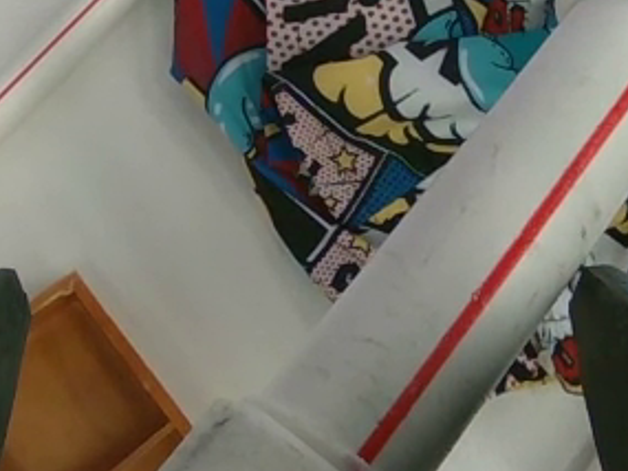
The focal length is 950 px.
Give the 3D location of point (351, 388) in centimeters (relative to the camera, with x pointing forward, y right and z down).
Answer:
(11.9, 0.5, 1.9)

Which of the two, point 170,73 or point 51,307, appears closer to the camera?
point 51,307

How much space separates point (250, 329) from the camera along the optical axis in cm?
51.2

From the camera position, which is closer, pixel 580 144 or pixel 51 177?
pixel 580 144

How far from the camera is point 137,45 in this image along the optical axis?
53.1cm

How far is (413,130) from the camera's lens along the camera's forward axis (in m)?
0.494

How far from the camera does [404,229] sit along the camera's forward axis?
5.18 inches

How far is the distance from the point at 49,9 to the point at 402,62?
0.201 meters

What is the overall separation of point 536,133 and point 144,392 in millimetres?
364

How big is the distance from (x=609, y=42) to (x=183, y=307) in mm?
392

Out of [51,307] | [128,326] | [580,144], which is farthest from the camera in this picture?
[128,326]

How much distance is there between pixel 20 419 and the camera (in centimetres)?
47.3

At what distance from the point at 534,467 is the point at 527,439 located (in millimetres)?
15

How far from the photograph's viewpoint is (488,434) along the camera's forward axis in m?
0.525

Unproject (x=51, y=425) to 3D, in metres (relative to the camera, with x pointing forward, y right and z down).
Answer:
(0.472, -0.128, 0.092)

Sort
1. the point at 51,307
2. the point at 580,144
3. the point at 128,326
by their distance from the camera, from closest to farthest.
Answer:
the point at 580,144, the point at 51,307, the point at 128,326

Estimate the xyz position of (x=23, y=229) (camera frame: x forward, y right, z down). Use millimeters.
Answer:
(500, -152, -3)

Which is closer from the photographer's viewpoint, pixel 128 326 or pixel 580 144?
pixel 580 144

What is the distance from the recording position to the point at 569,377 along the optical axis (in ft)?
1.663

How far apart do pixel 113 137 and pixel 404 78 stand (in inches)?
6.35

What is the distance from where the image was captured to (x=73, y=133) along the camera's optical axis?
0.515 metres

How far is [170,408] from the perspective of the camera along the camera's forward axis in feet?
1.510

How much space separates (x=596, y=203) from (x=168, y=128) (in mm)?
414
